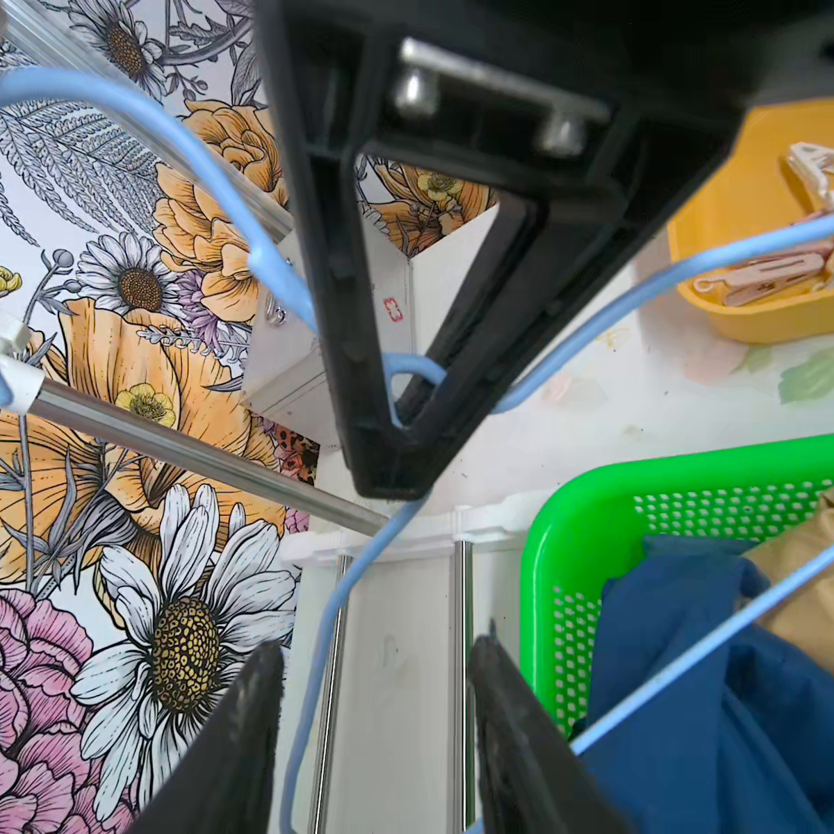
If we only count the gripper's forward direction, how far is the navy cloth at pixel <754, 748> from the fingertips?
4.0 centimetres more.
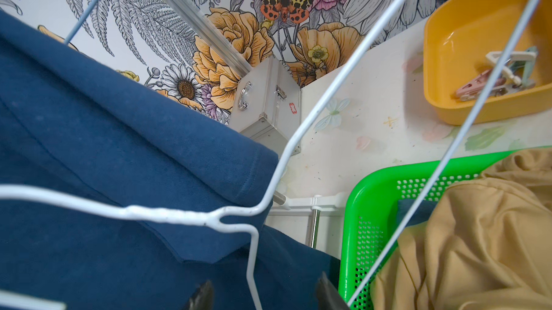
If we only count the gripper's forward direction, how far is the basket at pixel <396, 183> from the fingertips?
21.2 centimetres more.
